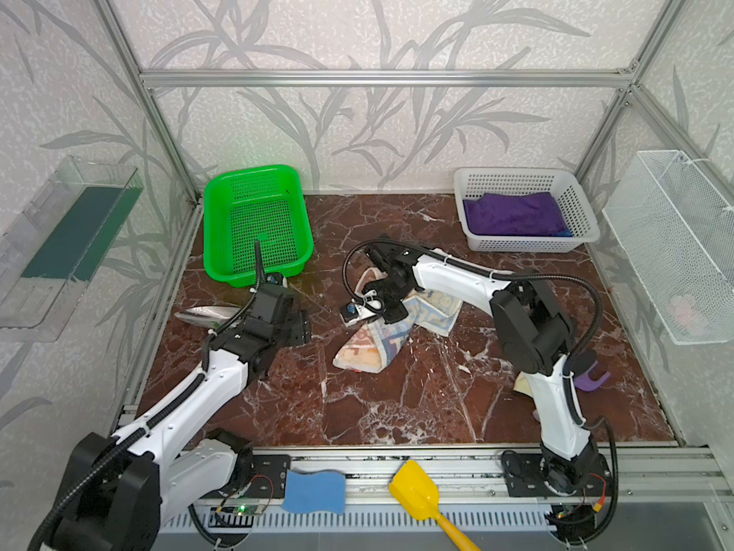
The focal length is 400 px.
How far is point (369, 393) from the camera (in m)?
0.85
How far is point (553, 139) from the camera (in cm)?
114.3
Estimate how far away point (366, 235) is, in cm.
114.5
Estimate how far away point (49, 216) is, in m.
0.72
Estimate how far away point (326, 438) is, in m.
0.80
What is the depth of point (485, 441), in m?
0.80
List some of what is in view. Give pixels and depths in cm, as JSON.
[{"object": "purple towel", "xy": [534, 213], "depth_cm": 115.2}, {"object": "blue sponge", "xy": [306, 489], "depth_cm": 71.3}, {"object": "yellow plastic shovel", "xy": [414, 489], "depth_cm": 72.9}, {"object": "white plastic basket", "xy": [561, 182], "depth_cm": 117.1}]
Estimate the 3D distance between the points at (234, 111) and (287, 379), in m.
0.70
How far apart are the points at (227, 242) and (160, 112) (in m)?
0.38
